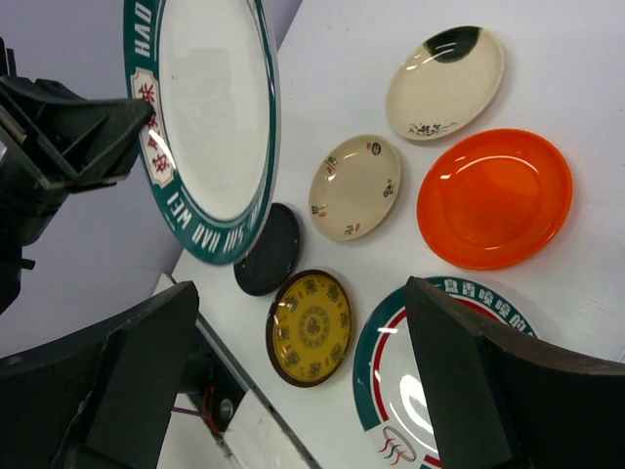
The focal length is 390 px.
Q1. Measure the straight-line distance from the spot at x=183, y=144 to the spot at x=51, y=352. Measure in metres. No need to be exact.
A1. 0.22 m or so.

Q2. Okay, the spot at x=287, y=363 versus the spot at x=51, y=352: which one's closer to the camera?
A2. the spot at x=51, y=352

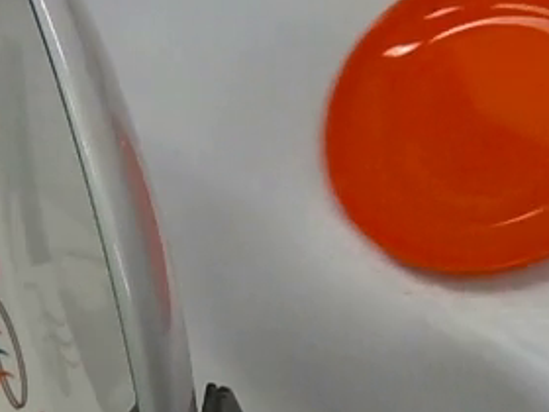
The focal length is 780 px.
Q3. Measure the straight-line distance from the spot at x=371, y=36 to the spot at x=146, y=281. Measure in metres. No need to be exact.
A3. 0.32 m or so.

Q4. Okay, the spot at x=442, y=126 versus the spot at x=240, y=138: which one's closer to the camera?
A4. the spot at x=442, y=126

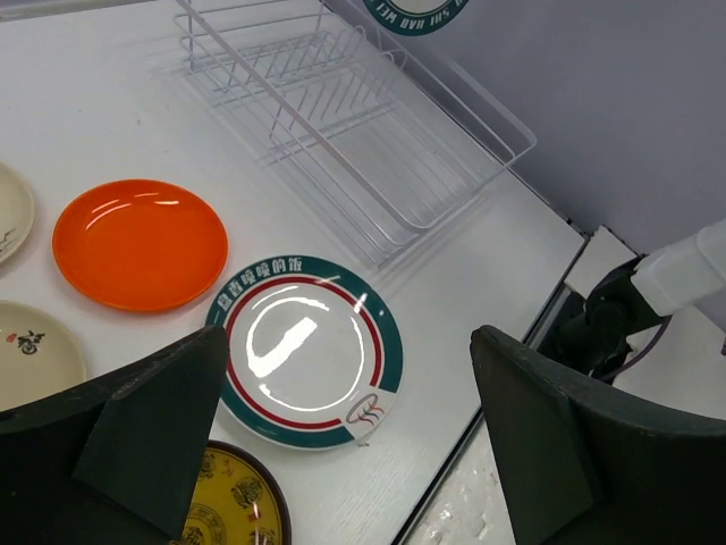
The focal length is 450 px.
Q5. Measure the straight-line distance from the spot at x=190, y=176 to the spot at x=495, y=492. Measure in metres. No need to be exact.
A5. 0.47 m or so.

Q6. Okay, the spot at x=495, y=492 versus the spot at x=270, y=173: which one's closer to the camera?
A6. the spot at x=495, y=492

